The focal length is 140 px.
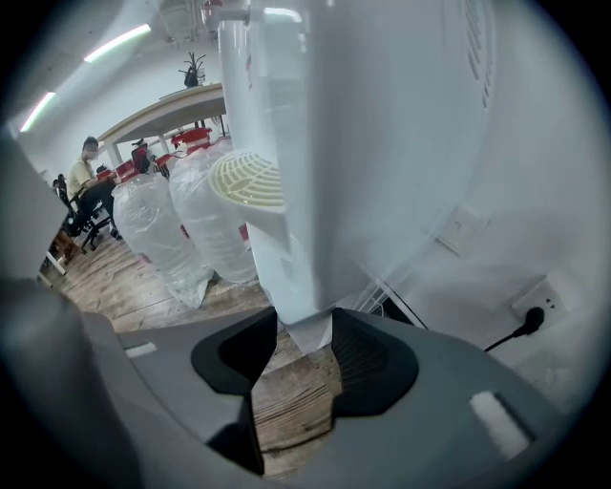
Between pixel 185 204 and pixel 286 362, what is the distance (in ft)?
1.678

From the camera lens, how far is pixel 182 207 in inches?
11.30

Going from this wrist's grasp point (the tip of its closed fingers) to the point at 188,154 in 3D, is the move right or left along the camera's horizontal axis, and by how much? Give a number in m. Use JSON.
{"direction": "left", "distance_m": 0.267}

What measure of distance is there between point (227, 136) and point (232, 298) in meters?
0.528

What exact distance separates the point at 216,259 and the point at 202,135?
37.1cm

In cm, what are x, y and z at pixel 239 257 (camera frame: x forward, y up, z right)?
(45.6, -5.7, -21.8)

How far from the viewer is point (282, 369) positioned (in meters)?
0.339

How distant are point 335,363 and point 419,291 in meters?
0.312

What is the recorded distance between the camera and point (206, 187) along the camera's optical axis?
0.279 m

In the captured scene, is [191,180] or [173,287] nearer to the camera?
[191,180]

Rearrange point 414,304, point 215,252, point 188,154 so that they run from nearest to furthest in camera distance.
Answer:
point 188,154
point 414,304
point 215,252

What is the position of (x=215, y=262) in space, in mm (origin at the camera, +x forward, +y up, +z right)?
(450, -76, -308)

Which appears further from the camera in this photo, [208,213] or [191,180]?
[208,213]

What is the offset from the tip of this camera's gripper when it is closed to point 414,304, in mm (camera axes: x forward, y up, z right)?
(220, -127, 317)

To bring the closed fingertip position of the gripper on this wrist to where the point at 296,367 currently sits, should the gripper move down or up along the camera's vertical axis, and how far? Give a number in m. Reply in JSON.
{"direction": "down", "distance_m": 0.322}

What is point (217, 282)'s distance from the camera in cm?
53.4

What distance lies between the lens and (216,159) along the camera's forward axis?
0.895 ft

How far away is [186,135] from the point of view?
0.248 meters

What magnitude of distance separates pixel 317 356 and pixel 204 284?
501 millimetres

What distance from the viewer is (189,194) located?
10.69 inches

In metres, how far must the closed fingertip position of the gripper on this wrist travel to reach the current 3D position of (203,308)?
0.552

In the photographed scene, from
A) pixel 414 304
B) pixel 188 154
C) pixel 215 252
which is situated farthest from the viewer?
pixel 215 252

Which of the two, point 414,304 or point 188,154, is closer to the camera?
point 188,154

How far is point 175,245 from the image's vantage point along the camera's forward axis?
15.39 inches

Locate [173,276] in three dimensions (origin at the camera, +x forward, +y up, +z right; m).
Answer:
(0.430, -0.139, -0.501)

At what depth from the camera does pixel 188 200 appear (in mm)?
277

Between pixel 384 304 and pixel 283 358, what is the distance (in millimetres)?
373
